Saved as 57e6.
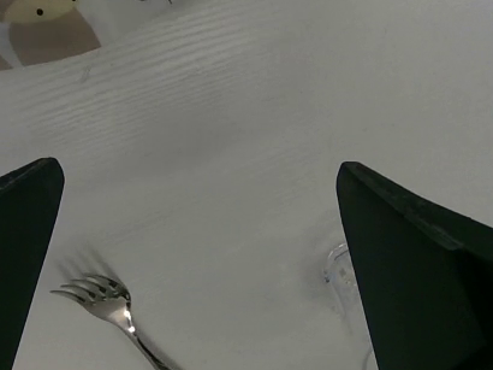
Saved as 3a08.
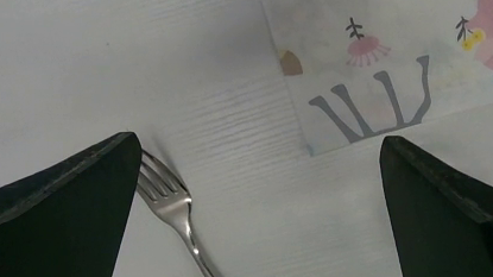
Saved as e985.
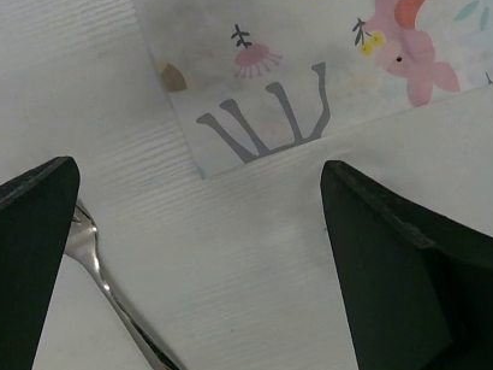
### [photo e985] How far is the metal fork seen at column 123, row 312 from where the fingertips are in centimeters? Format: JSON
{"estimate_cm": 16.7}

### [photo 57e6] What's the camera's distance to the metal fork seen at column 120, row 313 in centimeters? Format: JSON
{"estimate_cm": 29.2}

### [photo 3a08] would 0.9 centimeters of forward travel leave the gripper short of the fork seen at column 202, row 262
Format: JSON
{"estimate": true}

